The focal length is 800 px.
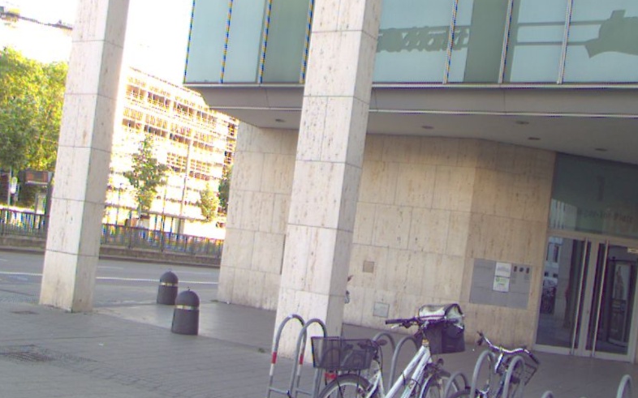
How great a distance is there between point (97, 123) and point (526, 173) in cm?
883

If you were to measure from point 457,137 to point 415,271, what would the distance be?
289 cm

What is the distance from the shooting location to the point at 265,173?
19236mm

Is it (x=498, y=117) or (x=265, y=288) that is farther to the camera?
(x=265, y=288)

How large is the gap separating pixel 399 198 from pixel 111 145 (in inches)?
254

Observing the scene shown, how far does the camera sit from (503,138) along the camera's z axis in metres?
16.5

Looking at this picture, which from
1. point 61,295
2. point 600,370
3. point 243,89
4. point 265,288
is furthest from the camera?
point 265,288

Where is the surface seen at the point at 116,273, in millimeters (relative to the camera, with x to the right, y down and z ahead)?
(-7198, 2543, 28095)

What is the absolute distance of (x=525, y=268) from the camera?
55.9ft

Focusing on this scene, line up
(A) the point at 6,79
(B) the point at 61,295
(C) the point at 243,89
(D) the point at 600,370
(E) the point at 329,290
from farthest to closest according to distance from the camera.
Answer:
1. (A) the point at 6,79
2. (C) the point at 243,89
3. (D) the point at 600,370
4. (B) the point at 61,295
5. (E) the point at 329,290

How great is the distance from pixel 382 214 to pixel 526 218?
3060 millimetres

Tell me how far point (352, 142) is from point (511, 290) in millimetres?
7071

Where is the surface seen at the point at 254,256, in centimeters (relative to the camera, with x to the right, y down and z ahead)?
(-155, 134, 1909)

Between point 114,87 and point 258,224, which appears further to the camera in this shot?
point 258,224

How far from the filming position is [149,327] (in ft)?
43.4

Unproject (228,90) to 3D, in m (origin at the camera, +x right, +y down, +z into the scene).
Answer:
(-1.92, -2.19, 17.08)

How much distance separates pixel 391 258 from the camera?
57.7ft

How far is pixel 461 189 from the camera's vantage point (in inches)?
671

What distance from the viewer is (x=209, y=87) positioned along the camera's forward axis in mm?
17105

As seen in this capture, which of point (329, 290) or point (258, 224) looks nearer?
point (329, 290)

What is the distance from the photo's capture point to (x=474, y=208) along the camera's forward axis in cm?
1692

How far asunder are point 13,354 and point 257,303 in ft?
32.1

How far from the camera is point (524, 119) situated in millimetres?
14329
